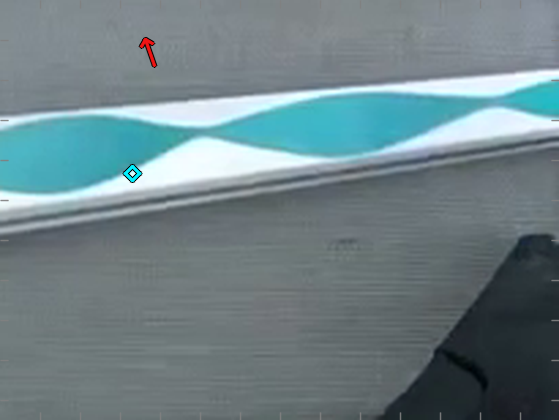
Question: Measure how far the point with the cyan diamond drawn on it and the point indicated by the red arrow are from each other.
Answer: Approximately 24 millimeters.

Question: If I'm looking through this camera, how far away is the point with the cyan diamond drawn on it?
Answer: The point with the cyan diamond drawn on it sits about 124 millimeters away.

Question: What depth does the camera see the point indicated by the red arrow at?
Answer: Maybe 138 millimeters.

